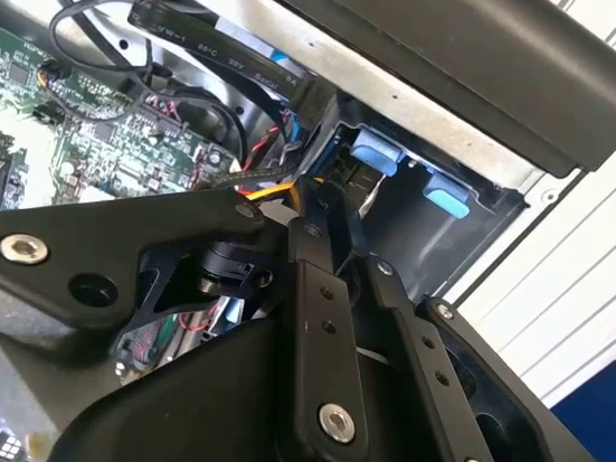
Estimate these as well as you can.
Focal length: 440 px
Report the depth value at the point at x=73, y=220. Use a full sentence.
The estimated depth of the point at x=73, y=220 from the camera is 0.078 meters.

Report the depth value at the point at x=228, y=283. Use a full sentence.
The estimated depth of the point at x=228, y=283 from the camera is 0.107 meters.

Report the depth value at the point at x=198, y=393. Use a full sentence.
The estimated depth of the point at x=198, y=393 from the camera is 0.066 meters.

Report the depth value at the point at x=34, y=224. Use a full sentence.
The estimated depth of the point at x=34, y=224 from the camera is 0.072 meters.

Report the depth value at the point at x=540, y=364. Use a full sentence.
The estimated depth of the point at x=540, y=364 from the camera is 0.413 meters.

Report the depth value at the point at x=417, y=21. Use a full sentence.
The estimated depth of the point at x=417, y=21 from the camera is 0.119 meters.

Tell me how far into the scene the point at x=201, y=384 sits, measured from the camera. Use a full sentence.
Measured from the camera, the point at x=201, y=384 is 0.068 meters away.

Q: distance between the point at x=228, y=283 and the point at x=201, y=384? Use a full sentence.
The vector from the point at x=228, y=283 to the point at x=201, y=384 has a length of 0.041 meters.

